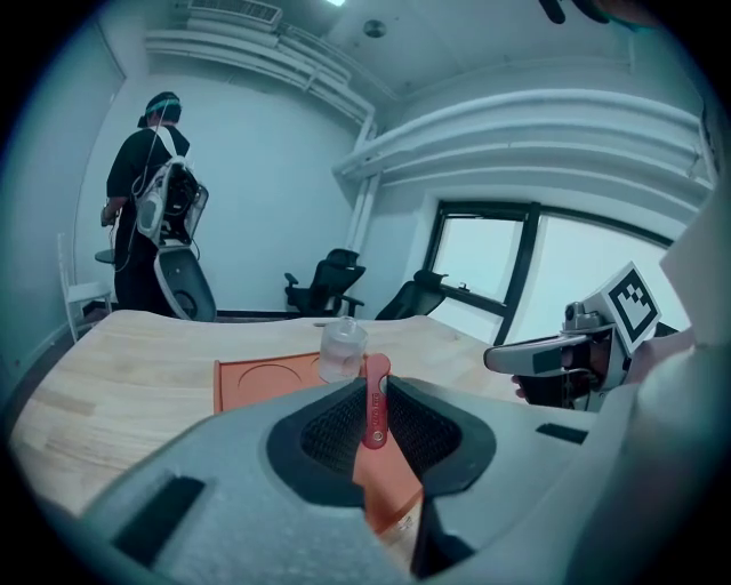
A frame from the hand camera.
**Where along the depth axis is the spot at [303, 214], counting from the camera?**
About 184.2 centimetres.

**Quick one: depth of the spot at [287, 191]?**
About 165.3 centimetres.

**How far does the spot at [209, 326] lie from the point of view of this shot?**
About 35.7 centimetres.

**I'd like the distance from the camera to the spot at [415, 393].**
About 8.0 centimetres.

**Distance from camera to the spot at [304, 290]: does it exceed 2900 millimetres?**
No.

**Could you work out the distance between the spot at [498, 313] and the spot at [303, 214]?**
About 220.2 centimetres.

